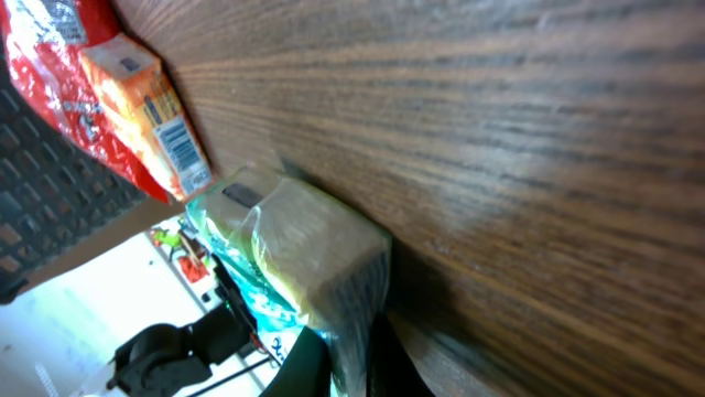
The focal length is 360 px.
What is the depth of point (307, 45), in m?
0.060
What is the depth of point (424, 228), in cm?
6.2
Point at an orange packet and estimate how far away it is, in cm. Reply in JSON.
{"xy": [130, 84], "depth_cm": 15.1}
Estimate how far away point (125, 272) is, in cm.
248.0
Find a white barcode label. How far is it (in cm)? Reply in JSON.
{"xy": [172, 132], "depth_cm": 17.3}
